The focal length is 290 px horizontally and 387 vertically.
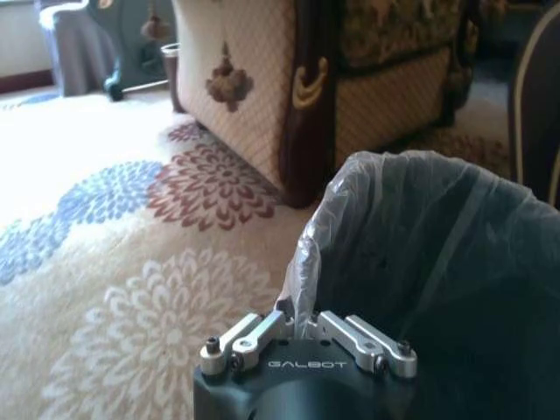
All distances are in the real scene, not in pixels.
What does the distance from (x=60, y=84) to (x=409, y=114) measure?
7.808 feet

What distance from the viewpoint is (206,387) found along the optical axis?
11.2 centimetres

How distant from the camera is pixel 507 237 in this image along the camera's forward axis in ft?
0.71

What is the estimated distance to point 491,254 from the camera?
0.23m

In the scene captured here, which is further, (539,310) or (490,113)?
(490,113)

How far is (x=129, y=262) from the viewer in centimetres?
75.6

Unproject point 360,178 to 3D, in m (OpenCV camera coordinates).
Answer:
(0.057, -0.018, 0.215)

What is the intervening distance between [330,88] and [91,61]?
212.0 cm

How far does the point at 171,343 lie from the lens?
1.874ft

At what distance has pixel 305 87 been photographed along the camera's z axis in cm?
72.8

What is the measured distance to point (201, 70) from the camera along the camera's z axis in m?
1.13

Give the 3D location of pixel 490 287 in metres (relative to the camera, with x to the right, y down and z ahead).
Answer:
(0.167, 0.047, 0.228)

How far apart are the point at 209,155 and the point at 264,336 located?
1.13 m

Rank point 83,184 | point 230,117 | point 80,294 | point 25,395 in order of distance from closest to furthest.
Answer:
point 25,395 < point 80,294 < point 230,117 < point 83,184

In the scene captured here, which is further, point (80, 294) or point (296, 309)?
point (80, 294)

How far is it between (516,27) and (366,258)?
194.1cm

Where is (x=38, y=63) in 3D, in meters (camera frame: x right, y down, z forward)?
(-1.995, -0.894, 2.297)

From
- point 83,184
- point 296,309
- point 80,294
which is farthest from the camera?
point 83,184

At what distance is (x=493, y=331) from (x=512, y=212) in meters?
0.07

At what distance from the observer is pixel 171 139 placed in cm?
133.8

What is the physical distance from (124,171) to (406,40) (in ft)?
3.57

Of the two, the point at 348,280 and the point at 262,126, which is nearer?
the point at 348,280

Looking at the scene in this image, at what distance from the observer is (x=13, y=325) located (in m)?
0.63
